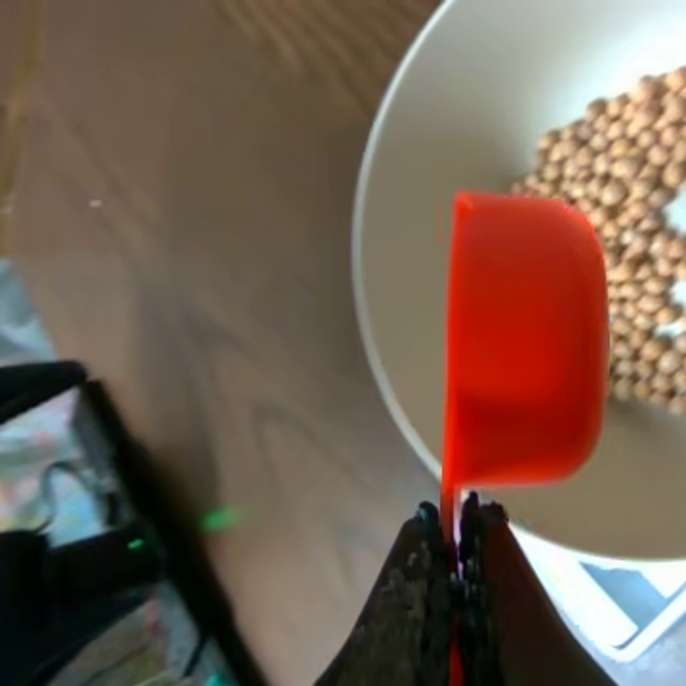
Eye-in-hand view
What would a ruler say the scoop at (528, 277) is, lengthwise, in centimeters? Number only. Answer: 4.7
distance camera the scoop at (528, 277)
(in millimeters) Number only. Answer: 97
